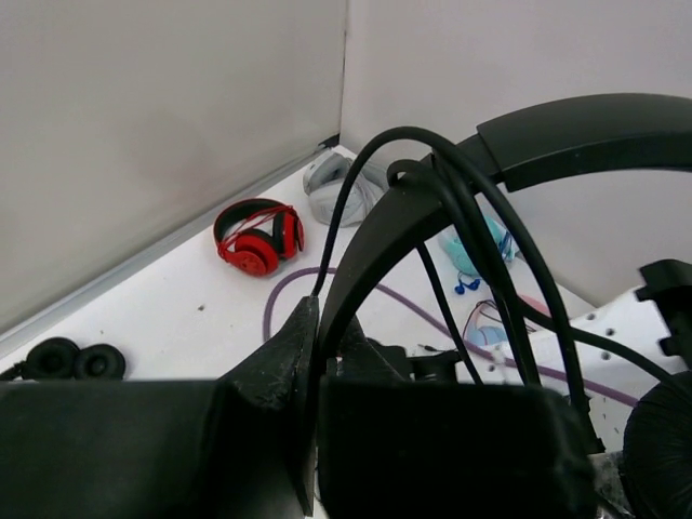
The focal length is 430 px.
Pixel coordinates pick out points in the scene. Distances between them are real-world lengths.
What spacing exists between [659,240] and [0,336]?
1.088 meters

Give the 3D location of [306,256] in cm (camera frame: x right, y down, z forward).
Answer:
(-7.8, -1.3, 83.8)

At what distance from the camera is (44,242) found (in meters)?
0.666

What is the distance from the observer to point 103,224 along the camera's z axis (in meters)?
0.726

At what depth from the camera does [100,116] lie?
0.608 meters

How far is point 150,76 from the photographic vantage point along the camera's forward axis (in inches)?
24.78

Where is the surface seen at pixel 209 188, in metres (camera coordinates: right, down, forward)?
(-0.280, -0.153, 0.868)

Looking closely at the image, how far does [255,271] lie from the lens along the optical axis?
0.761 meters

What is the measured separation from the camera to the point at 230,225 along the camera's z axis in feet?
2.698

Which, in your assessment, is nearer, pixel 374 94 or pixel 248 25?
pixel 248 25

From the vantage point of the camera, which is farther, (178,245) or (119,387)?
(178,245)

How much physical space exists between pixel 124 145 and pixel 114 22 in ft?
0.595

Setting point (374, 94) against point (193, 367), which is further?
point (374, 94)

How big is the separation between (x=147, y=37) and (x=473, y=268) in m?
0.655

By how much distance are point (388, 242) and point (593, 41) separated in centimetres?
67.8

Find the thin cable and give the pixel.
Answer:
(510, 247)

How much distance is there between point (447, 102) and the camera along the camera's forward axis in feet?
2.647

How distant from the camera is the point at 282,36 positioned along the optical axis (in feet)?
2.511
